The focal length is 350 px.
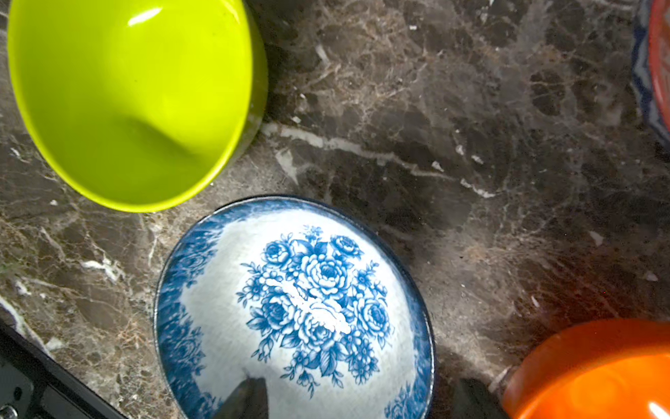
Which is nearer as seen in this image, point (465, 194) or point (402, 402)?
point (402, 402)

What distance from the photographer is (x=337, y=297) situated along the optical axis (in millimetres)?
182

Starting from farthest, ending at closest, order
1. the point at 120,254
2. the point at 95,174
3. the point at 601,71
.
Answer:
the point at 120,254
the point at 95,174
the point at 601,71

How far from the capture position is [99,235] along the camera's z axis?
9.01 inches

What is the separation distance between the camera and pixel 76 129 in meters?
0.171

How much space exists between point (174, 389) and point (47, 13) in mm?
164

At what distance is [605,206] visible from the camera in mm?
153

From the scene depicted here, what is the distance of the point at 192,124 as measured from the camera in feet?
0.612

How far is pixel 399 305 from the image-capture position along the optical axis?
0.157 meters

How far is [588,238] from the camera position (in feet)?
0.518

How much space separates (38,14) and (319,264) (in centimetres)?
16.2

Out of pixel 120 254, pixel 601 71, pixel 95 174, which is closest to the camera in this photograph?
pixel 601 71

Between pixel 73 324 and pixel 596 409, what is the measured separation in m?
0.314

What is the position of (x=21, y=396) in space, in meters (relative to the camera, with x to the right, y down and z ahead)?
(-0.222, 0.123, 0.265)

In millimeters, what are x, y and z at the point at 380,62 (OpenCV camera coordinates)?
(23, -67, 166)

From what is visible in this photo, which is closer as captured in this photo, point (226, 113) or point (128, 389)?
point (226, 113)

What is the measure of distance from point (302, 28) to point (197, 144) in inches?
3.06

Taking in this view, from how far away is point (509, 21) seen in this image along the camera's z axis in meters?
0.149

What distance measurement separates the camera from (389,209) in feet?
0.587

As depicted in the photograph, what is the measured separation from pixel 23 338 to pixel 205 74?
22.9 centimetres

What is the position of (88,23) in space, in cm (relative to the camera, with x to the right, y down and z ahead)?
(-11.7, -8.3, 16.9)

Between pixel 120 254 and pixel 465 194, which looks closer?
pixel 465 194

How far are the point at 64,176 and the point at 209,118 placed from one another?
0.066 meters
